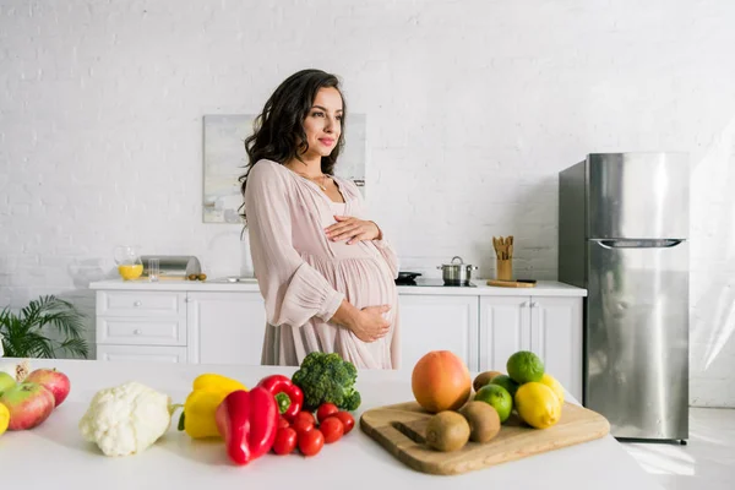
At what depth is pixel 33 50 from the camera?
173 inches

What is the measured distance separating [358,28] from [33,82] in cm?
247

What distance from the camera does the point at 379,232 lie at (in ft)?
6.56

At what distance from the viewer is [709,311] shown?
410 cm

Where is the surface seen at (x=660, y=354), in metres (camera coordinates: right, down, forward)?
(1.73, 0.65, 3.44)

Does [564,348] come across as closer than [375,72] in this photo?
Yes

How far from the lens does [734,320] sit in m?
4.09

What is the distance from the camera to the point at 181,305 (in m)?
3.70

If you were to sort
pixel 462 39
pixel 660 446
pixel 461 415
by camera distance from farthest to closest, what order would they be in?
pixel 462 39 > pixel 660 446 > pixel 461 415

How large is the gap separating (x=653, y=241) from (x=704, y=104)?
135 centimetres

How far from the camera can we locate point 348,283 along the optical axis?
183cm

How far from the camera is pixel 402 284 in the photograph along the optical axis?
143 inches

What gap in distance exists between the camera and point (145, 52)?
4.32 meters

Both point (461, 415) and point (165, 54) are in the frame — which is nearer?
point (461, 415)

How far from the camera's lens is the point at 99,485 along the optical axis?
83 centimetres

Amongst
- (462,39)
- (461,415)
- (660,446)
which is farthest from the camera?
(462,39)

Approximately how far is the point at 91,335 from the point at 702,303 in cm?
445

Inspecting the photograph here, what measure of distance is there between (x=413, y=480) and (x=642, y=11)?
13.9ft

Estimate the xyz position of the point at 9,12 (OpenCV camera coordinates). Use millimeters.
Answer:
(-2696, -1746, 4387)

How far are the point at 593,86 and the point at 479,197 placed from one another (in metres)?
1.12

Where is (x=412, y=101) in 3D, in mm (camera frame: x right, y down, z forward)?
(322, -1037, 4199)

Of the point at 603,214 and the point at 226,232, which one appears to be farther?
the point at 226,232

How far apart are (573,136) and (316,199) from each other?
2.89 metres
